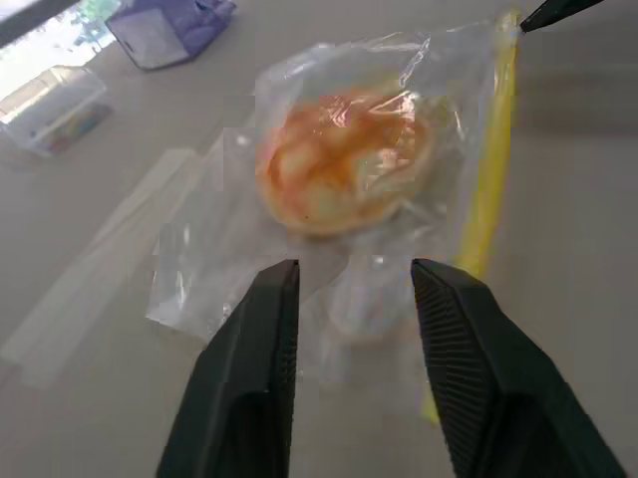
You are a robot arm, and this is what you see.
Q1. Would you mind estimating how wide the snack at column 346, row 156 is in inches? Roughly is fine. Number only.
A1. 4

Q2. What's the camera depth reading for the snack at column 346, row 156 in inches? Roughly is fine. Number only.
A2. 7

